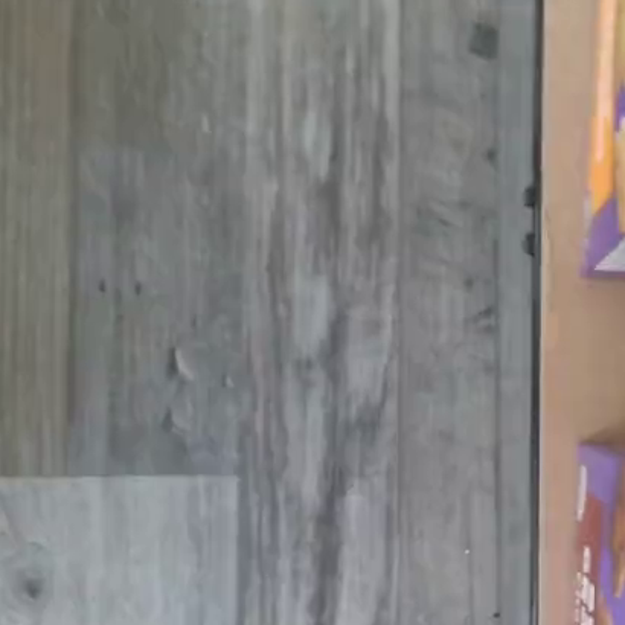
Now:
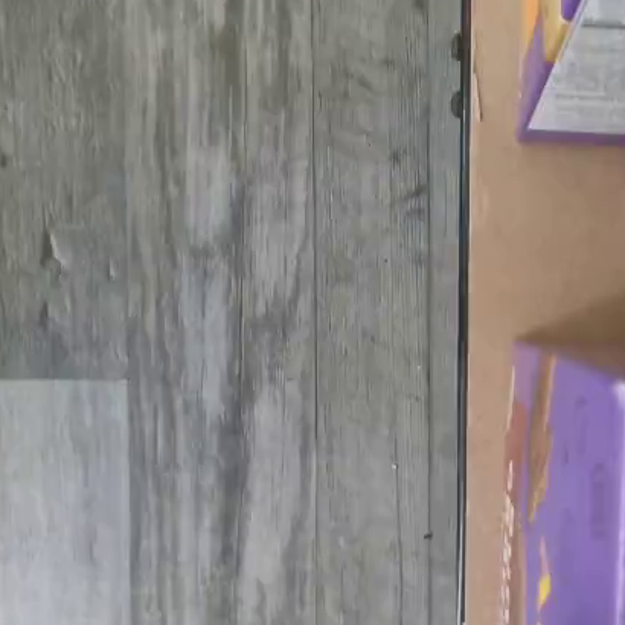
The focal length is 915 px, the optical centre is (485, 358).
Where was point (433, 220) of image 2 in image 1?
[501, 334]
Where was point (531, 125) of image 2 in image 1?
[597, 267]
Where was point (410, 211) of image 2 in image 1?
[481, 327]
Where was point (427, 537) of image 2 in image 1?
[495, 616]
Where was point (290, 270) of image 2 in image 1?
[379, 379]
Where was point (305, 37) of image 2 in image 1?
[395, 184]
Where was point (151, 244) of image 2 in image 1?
[262, 358]
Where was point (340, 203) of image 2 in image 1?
[422, 322]
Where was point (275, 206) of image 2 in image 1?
[367, 325]
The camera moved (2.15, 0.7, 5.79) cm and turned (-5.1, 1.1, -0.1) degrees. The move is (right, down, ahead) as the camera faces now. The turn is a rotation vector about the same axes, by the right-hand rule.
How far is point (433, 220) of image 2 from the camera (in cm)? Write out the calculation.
In image 1: (501, 334)
Lens distortion: small
Without the rotation = (501, 334) rotated by (5.1, -1.1, 0.1) degrees = (484, 252)
Shift in x = 484 - 433 = 51 px
Pixels from centre = 484 - 485 = -1 px
Depth = (focal length * move right - pixels from centre * move ahead) / shift = (915 * 2.15 - (-1) * 5.79) / 51 = (1967.25 - (-5.79)) / 51 = 1973.04 / 51 = 38.7 cm
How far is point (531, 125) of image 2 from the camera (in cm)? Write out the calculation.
In image 1: (597, 267)
Lens distortion: small
Without the rotation = (597, 267) rotated by (5.1, -1.1, 0.1) degrees = (581, 184)
Shift in y = 184 - 125 = 59 px
Pixels from centre = 184 - 358 = -174 px
Depth = (focal length * move down - pixels from centre * move ahead) / shift = (915 * 0.7 - (-174) * 5.79) / 59 = (640.5 - (-1007.46)) / 59 = 1647.96 / 59 = 27.9 cm
